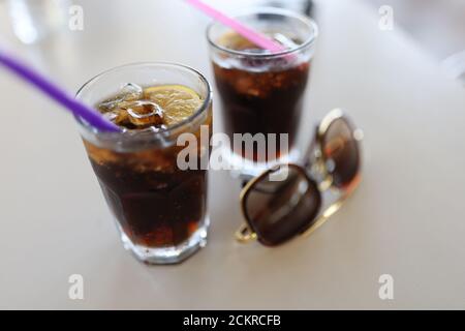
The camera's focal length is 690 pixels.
Range to the dark tinted lens at pixel (281, 205)? 0.503 m.
I want the depth gap: how far behind the ice cube at pixel (122, 97) is the point at (40, 177)? 0.078 m.
The sunglasses at pixel (303, 186) vs the clear drinking glass at pixel (151, 167), which is nearer the lens? The clear drinking glass.
What is the distance between the camera and the lemon slice at pixel (174, 101)? 0.436 m.
Depth reading at the point at (443, 114)? 0.575 m.
